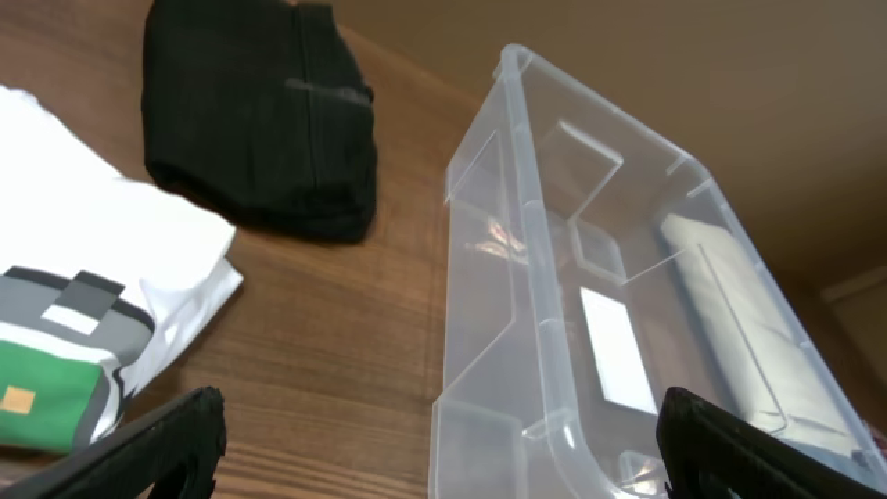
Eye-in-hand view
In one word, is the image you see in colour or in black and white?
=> Colour
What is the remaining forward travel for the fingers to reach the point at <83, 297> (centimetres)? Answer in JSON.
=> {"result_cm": 8.9}
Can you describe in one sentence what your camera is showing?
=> A clear plastic bin with a pale folded item inside stands on a brown wooden surface, beside a folded black cloth and a white, grey and green fabric item, with two dark gripper fingers at the bottom of the view.
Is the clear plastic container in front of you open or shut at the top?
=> The clear plastic container is open at the top.
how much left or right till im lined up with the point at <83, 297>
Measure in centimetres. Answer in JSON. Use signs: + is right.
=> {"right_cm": -15.2}
